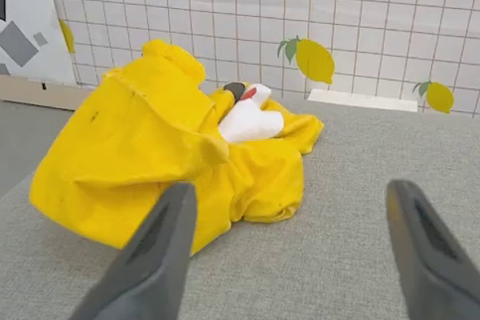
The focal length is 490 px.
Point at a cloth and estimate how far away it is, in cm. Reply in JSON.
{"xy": [140, 142], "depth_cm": 28.6}
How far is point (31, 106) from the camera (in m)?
1.278
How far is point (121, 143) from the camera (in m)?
0.291
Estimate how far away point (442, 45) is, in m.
0.919
